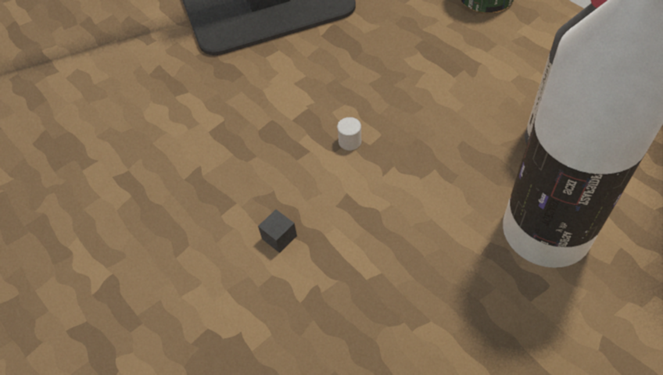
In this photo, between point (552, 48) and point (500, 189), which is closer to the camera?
point (552, 48)

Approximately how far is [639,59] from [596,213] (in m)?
0.17

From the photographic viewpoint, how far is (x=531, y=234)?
1.861 ft

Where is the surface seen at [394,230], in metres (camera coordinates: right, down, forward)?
(0.065, 0.044, 0.630)

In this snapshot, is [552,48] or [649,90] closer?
[649,90]

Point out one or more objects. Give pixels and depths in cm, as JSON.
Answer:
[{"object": "cylinder", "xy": [349, 133], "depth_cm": 67.1}]

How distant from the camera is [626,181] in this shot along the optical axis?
19.36 inches

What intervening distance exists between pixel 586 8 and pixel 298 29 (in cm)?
38.2

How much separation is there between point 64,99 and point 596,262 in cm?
64.5

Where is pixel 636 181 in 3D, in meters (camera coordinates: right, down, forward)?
(0.323, -0.006, 0.645)

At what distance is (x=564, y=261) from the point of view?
23.03 inches

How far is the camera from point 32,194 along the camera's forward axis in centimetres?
68.5

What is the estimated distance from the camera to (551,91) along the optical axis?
451 mm

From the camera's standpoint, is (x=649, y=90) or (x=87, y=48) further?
(x=87, y=48)

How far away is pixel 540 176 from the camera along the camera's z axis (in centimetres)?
50.7

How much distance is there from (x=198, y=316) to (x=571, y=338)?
1.139 ft

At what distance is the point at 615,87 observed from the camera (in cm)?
40.3

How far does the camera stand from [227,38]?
2.623 ft
